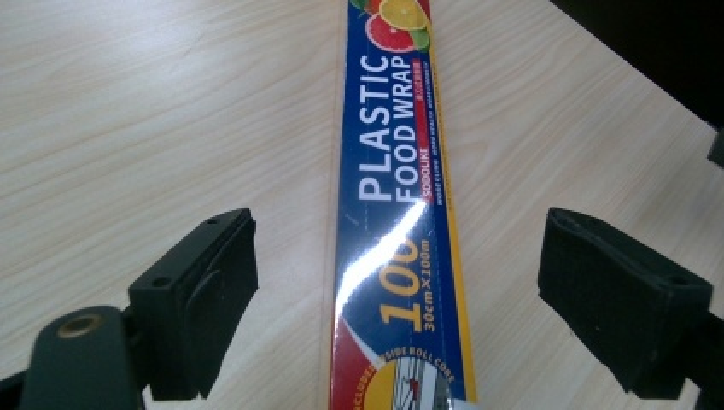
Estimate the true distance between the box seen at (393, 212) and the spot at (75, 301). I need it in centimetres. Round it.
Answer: 14 centimetres
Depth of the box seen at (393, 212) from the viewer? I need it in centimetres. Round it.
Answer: 15 centimetres
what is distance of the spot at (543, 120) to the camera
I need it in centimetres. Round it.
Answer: 27 centimetres
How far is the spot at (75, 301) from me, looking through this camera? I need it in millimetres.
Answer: 160 millimetres
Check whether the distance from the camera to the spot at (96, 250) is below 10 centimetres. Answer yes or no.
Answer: no
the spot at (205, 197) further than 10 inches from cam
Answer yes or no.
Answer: no
